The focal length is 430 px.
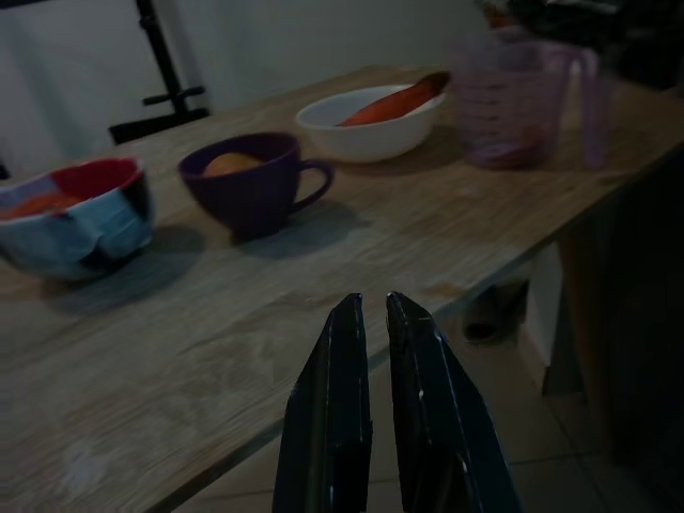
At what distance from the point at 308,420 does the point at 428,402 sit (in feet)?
0.065

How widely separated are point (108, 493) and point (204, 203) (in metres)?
0.200

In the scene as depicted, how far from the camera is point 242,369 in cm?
23.4

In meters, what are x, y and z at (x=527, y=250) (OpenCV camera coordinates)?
(0.122, -0.003, 0.286)

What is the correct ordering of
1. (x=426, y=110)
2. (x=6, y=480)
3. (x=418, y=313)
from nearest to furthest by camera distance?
(x=418, y=313) → (x=6, y=480) → (x=426, y=110)

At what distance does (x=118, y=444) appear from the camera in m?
0.205

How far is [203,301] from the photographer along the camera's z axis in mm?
293

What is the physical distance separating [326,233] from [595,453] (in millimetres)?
866

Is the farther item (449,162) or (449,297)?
(449,162)

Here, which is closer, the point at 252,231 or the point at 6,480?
the point at 6,480

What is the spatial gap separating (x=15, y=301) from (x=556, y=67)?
0.465 metres

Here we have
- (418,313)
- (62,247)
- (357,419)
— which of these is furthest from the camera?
(62,247)

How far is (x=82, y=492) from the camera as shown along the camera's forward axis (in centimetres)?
18.7

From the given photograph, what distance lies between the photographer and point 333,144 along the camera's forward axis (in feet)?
1.410

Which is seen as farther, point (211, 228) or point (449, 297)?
point (211, 228)

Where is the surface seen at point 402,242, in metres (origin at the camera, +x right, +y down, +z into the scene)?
(0.043, -0.010, 0.315)

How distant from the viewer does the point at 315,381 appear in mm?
78

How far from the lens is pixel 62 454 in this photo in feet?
0.674

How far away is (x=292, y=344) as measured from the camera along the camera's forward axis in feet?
0.800

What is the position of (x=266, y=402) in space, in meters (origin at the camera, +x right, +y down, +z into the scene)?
(-0.039, 0.073, 0.212)

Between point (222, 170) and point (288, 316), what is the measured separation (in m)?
0.137

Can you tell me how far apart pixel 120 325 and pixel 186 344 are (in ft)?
0.201

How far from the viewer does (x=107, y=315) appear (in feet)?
0.973
